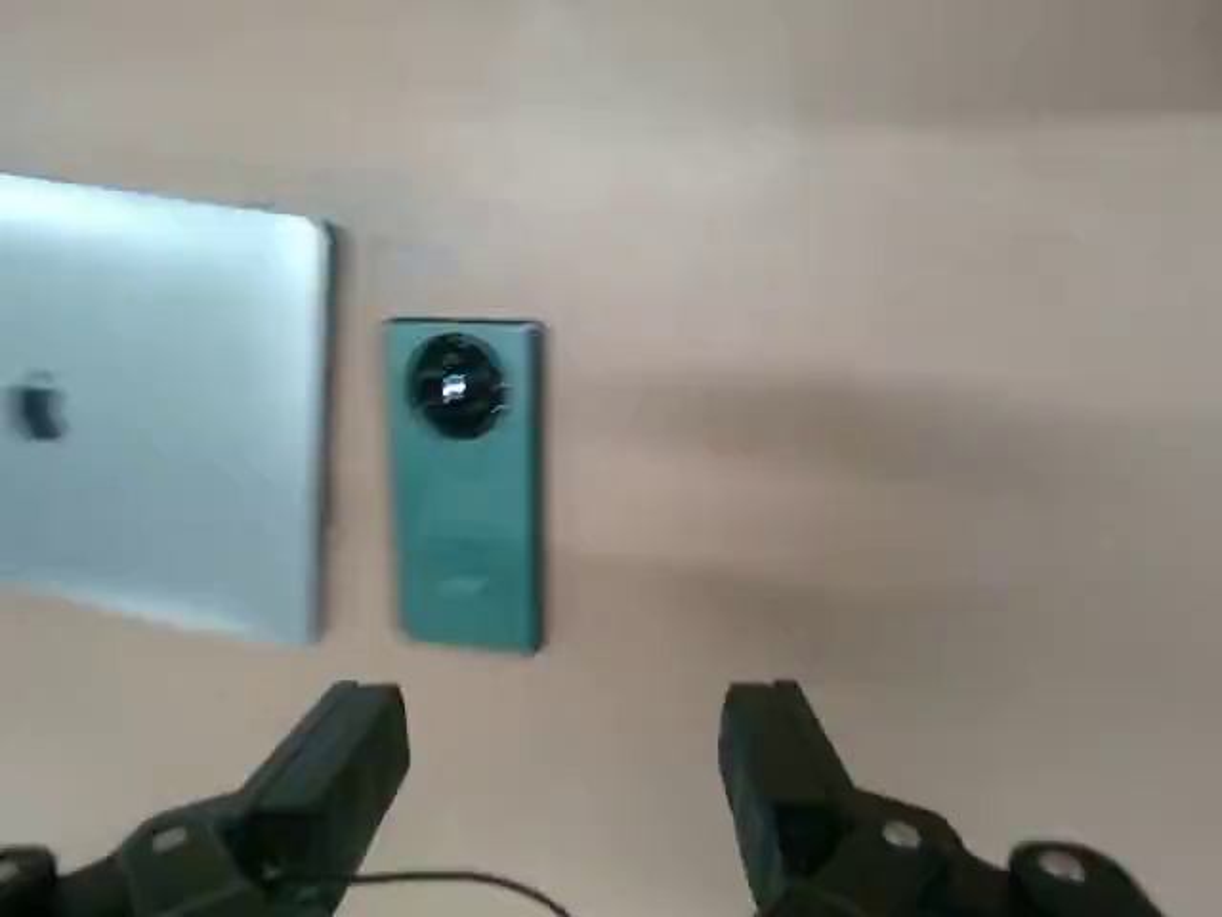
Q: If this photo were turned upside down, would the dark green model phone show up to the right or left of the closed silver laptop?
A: Left
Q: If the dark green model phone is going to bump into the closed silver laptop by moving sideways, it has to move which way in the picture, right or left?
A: Left
